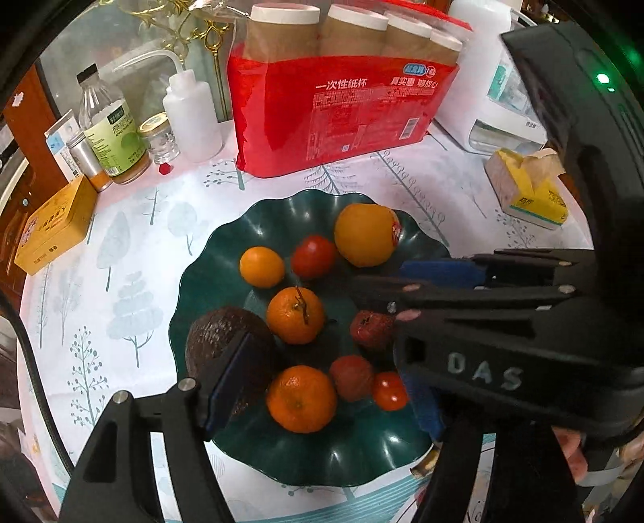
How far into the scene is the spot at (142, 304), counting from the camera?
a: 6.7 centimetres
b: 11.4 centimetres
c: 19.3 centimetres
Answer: c
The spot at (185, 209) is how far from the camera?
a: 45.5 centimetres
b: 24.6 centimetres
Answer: b
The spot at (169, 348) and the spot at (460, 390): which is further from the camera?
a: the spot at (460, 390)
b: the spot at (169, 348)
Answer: b
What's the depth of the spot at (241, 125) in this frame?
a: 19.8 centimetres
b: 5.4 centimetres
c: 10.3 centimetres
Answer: a
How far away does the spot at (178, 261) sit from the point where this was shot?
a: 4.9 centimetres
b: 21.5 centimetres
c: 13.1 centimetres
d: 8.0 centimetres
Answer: b
